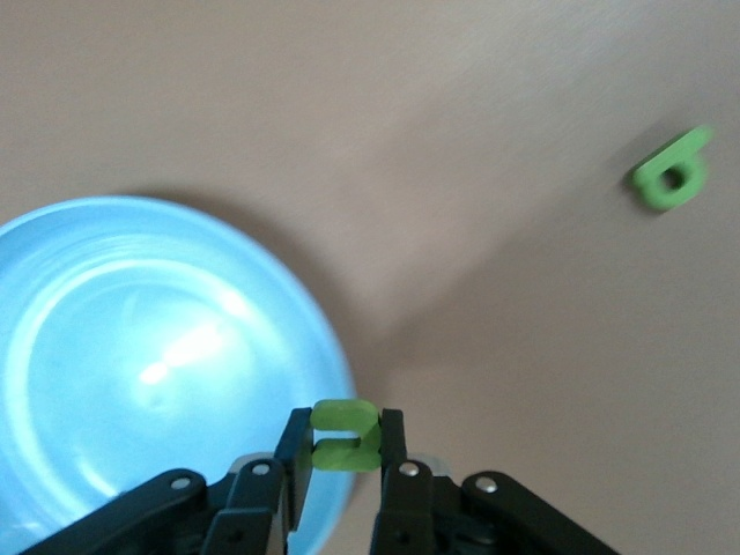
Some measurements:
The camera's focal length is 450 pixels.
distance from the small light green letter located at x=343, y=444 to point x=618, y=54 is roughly 19.4 centimetres
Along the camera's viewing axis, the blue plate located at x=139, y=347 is 21.3 centimetres out.
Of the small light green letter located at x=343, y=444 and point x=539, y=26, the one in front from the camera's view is the small light green letter located at x=343, y=444.
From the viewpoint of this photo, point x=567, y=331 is 20.7 centimetres away.
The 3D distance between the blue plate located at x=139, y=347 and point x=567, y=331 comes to 20.2 centimetres.
